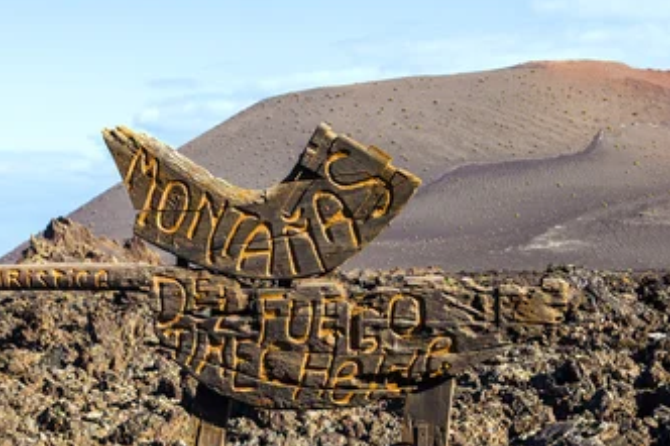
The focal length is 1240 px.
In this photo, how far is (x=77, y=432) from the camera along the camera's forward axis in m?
11.1

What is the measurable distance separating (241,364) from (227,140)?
45.7 meters

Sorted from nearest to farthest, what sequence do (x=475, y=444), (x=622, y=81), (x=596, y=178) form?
1. (x=475, y=444)
2. (x=596, y=178)
3. (x=622, y=81)

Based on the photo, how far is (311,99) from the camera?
56.2 m

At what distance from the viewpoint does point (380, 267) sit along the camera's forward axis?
3718cm

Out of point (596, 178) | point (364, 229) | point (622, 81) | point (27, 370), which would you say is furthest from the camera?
point (622, 81)

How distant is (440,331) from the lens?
307 inches

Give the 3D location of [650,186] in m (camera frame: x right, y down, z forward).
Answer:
(10.73, -1.22, 42.92)

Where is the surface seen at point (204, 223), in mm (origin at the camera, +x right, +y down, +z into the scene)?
(-824, -1, 7807)

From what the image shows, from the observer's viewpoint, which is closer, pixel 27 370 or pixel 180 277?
pixel 180 277

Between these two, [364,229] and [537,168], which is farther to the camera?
[537,168]

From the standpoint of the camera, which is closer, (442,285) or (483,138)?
(442,285)

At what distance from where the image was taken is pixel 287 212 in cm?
775

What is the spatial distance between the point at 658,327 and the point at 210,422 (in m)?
8.36

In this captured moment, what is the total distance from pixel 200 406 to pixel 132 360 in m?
6.16

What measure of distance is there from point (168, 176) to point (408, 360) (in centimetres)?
191

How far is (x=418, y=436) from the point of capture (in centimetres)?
785

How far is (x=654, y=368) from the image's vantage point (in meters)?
12.7

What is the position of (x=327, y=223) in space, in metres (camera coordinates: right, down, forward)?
(-0.04, 0.00, 7.76)

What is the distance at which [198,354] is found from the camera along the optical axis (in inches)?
309

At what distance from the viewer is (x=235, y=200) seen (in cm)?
776

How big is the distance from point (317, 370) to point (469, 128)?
4450 centimetres

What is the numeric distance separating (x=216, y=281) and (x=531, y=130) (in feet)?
146
